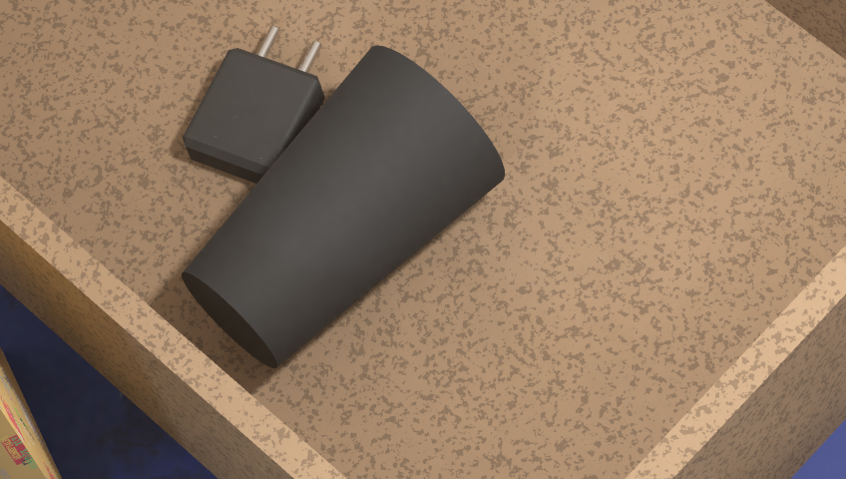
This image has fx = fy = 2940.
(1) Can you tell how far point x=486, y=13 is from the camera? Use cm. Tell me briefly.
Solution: 119 cm, roughly.
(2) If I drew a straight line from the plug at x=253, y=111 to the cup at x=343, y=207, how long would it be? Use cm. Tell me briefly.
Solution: It's about 9 cm.
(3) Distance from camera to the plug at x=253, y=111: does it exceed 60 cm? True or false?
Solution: True
